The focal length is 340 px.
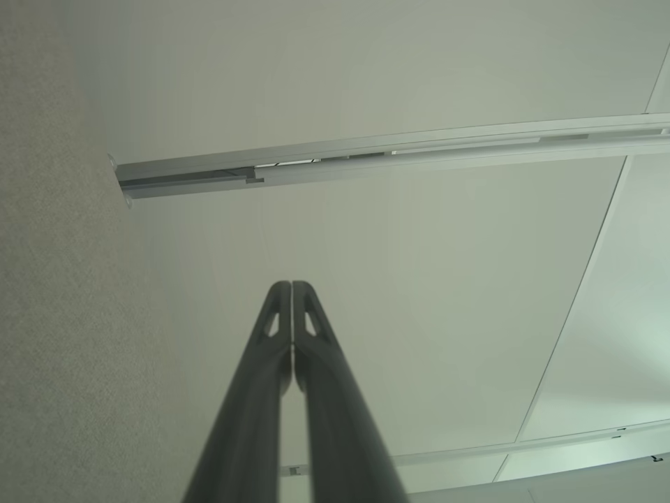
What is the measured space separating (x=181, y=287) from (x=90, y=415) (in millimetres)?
541

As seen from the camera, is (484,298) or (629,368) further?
(629,368)

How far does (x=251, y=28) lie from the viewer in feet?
1.735

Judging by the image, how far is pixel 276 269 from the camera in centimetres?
75.8

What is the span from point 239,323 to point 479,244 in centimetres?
58.6

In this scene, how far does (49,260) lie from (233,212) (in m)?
0.479

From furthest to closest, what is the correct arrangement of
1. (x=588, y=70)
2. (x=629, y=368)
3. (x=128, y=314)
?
(x=629, y=368) > (x=588, y=70) > (x=128, y=314)

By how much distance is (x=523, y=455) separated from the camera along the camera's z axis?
131.7cm

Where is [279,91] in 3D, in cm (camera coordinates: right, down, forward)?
(-9.5, -27.2, 58.3)

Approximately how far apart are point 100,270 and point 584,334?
1.181 m

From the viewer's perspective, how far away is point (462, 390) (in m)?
1.063

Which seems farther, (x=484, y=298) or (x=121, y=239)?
(x=484, y=298)

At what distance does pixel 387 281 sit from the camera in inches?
32.32

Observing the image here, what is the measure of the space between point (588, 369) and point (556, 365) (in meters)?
0.129

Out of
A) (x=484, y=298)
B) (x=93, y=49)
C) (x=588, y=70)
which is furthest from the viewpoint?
(x=484, y=298)

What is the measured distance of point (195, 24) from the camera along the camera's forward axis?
20.02 inches

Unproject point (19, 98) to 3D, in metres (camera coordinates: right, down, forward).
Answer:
(-0.203, -0.100, 0.197)

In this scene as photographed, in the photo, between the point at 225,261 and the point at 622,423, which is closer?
the point at 225,261

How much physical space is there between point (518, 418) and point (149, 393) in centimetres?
124.4

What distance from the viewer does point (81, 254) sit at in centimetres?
24.4

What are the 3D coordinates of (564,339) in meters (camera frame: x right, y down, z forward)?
(0.639, 0.246, 1.006)

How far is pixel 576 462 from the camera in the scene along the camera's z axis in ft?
4.661

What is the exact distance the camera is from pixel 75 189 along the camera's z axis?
0.249 m
